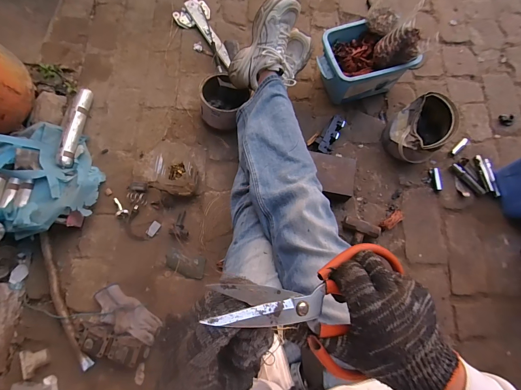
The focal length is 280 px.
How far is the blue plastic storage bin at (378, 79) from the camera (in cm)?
85.7
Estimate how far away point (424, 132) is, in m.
0.721
